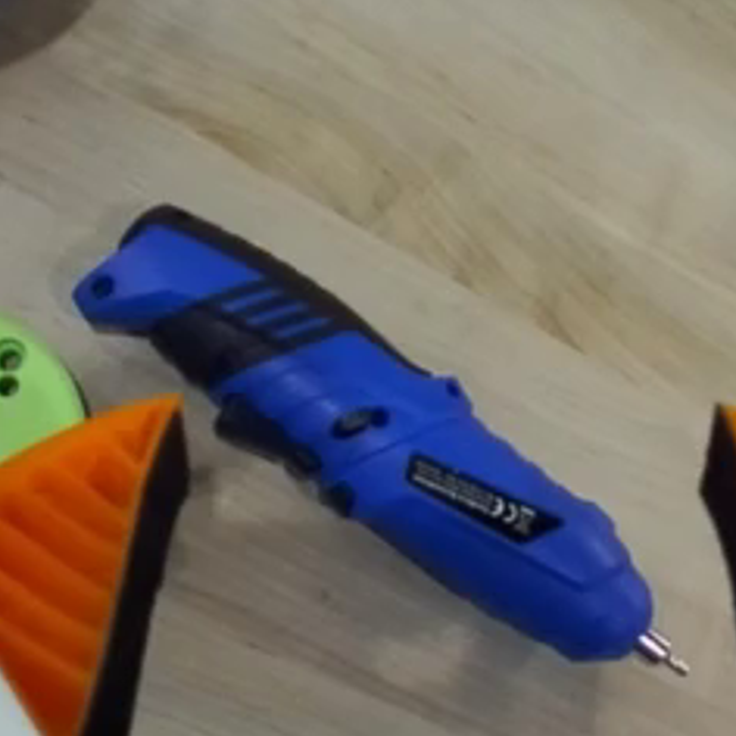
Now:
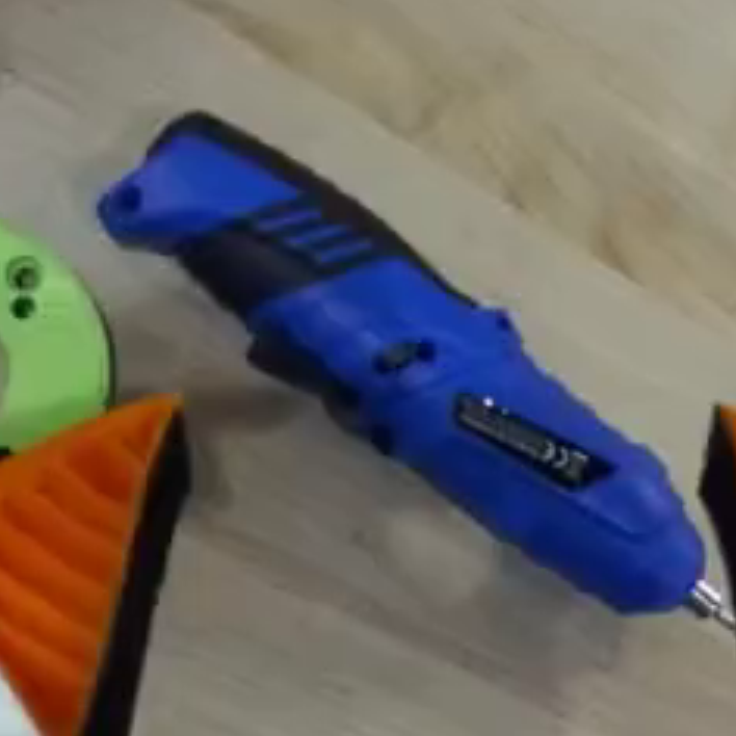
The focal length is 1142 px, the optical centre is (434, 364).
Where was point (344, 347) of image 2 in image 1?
[304, 416]
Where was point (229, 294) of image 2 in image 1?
[197, 370]
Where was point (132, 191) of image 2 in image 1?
[105, 278]
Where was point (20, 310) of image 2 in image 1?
[4, 388]
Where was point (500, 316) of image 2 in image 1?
[450, 384]
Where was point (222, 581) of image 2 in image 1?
[196, 640]
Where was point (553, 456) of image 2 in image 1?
[502, 512]
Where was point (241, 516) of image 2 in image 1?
[213, 578]
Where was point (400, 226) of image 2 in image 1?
[355, 303]
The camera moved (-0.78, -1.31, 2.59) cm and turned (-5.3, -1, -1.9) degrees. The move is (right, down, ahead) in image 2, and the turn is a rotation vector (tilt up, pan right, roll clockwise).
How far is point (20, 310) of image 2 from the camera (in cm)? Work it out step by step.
In image 1: (4, 388)
Lens distortion: small
With the camera's turn undone = (4, 388) rotated by (5.3, 1, 1.9) degrees = (27, 269)
Shift in y = 269 - 310 = -41 px
Pixels from centre = 269 - 364 = -95 px
Depth = (focal length * move down - pixels from centre * move ahead) / shift = (1142 * (-1.31) - (-95) * 2.59) / (-41) = (-1496.02 - (-246.05)) / (-41) = -1249.97 / (-41) = 30.5 cm
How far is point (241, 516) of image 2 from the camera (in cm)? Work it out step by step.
In image 1: (213, 578)
Lens distortion: small
With the camera's turn undone = (213, 578) rotated by (5.3, 1, 1.9) degrees = (231, 463)
Shift in y = 463 - 516 = -53 px
Pixels from centre = 463 - 364 = 99 px
Depth = (focal length * move down - pixels from centre * move ahead) / shift = (1142 * (-1.31) - 99 * 2.59) / (-53) = (-1496.02 - 256.41) / (-53) = -1752.43 / (-53) = 33.1 cm
